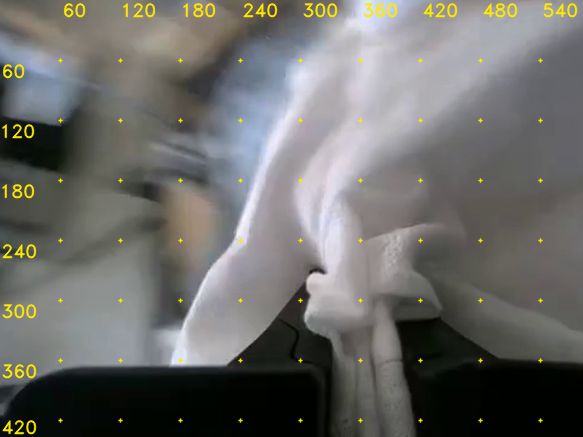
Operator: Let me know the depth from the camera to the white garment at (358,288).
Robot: 8 cm
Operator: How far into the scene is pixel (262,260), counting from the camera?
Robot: 12 cm
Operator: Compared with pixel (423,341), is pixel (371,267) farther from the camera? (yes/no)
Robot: yes
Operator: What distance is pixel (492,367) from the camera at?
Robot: 4 cm
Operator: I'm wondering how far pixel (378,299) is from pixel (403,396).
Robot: 2 cm
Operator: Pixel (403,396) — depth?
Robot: 6 cm
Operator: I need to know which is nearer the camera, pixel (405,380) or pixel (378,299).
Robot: pixel (405,380)
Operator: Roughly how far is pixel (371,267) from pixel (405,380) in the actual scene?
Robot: 3 cm
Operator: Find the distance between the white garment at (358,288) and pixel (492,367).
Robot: 4 cm
